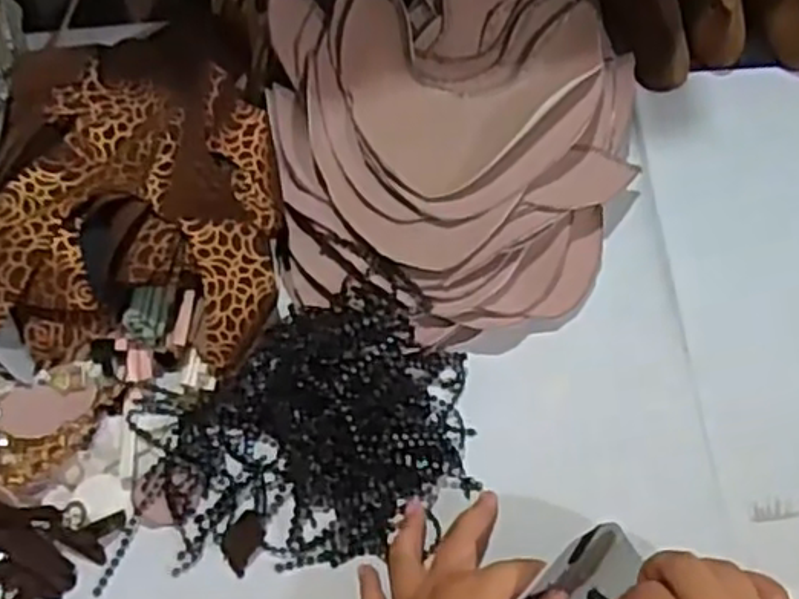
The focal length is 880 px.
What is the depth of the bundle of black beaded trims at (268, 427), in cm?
49.6
